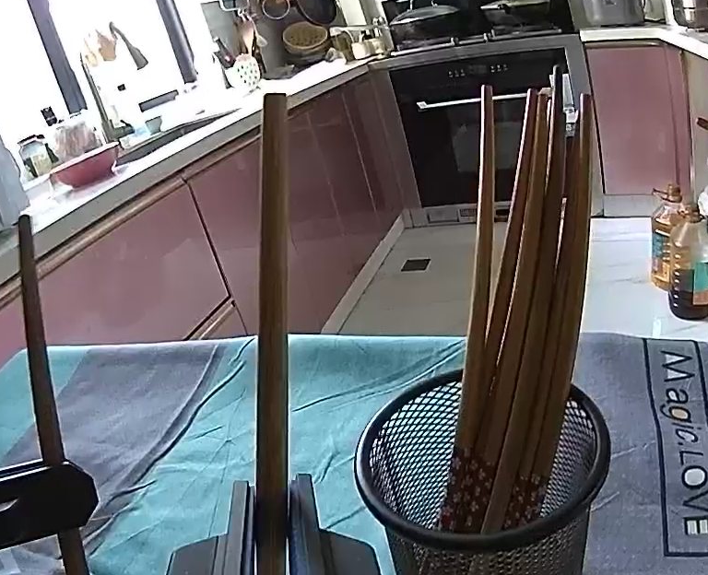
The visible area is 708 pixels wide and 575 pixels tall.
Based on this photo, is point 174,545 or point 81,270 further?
point 81,270

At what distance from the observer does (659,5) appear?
192.2 centimetres

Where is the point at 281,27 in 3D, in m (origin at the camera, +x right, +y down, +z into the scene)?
(-0.305, -1.268, 2.526)

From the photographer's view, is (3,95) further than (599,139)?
No

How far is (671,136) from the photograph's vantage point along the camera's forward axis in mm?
1938

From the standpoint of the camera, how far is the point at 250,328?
1375 mm

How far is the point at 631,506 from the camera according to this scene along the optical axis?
0.24m

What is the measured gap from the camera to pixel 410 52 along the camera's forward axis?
7.168ft

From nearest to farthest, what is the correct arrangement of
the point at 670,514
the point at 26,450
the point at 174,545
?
the point at 670,514 < the point at 174,545 < the point at 26,450

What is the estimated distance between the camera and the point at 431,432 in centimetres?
22.2

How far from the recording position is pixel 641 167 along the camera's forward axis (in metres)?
2.05

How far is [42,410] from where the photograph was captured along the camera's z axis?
0.13m

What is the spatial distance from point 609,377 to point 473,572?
197 mm

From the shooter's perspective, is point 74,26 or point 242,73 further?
point 242,73

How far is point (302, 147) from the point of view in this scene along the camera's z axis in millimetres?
1744

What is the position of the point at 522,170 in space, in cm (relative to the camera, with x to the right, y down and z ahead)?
(6.4, -4.5, 20.5)

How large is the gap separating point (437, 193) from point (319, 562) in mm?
2414

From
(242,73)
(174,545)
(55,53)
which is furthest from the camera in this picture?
(242,73)

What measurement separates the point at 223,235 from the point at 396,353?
98.3 cm

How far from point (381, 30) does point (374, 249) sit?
3.574ft

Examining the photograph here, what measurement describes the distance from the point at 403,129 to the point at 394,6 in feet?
2.12

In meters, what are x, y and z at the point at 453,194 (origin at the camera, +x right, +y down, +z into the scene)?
(0.430, -0.401, 2.400)

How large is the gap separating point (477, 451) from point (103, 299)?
35.00 inches
